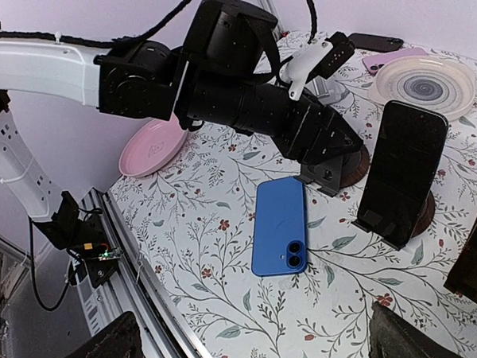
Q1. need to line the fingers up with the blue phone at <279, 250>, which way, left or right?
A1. Right.

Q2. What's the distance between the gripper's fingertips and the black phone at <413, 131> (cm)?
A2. About 23.2 cm.

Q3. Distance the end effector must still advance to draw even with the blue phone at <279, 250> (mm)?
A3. About 207 mm.

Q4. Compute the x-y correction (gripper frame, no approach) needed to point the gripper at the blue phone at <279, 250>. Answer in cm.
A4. Right: 3.5 cm / down: 12.4 cm.

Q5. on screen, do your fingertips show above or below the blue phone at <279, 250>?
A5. Below.

